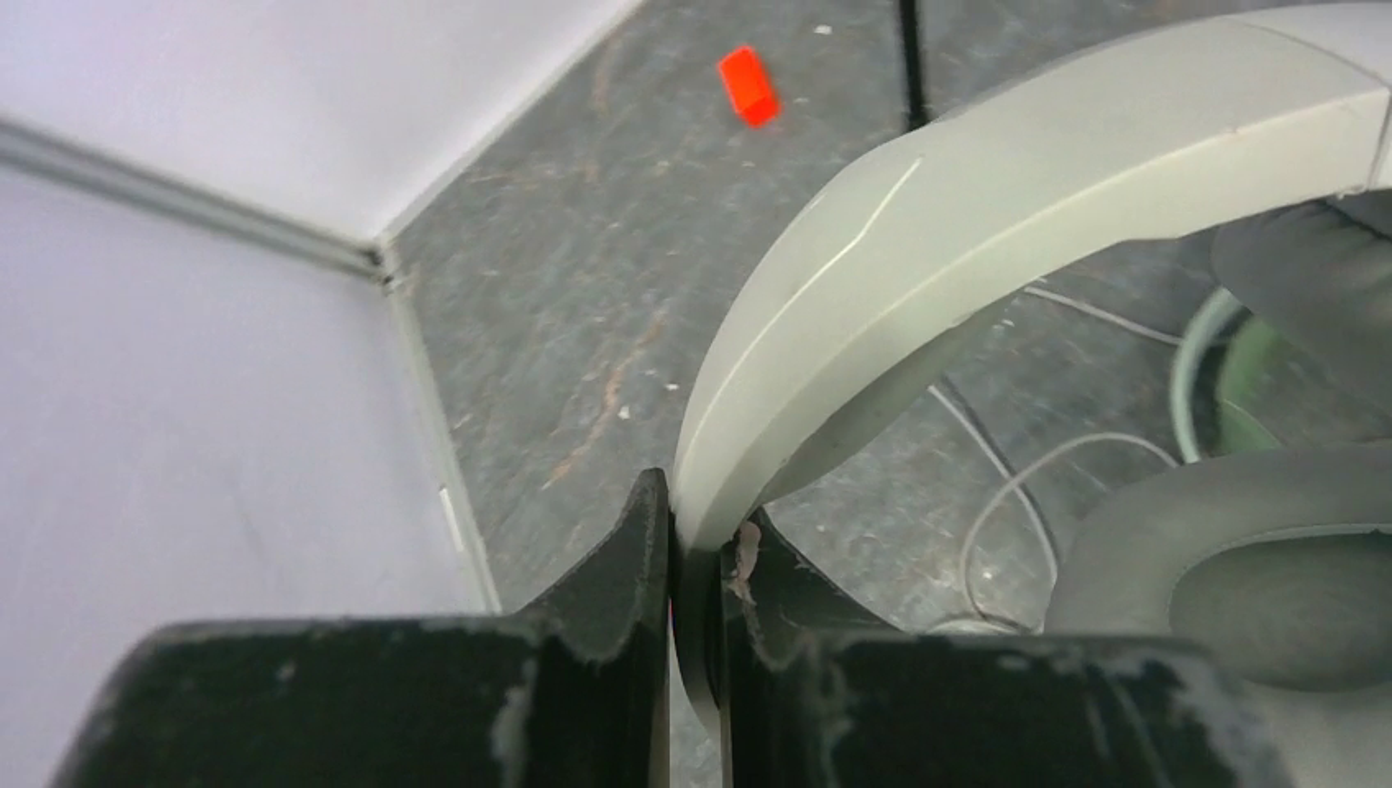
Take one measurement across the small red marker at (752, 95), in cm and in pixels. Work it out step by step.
True size ≈ 5.7 cm
Endpoints: (731, 53), (765, 122)
Size in pixels = √((765 − 731)² + (122 − 53)²) = 77 px
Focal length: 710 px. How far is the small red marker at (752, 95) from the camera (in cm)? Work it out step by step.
Depth = focal length × true size ÷ size in pixels = 710 × 5.7 ÷ 77 = 52.6 cm
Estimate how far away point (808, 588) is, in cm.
8.7
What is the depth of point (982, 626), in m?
0.415
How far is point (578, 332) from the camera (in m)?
0.599
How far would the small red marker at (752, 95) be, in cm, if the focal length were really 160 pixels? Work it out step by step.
Depth = focal length × true size ÷ size in pixels = 160 × 5.7 ÷ 77 = 11.8 cm
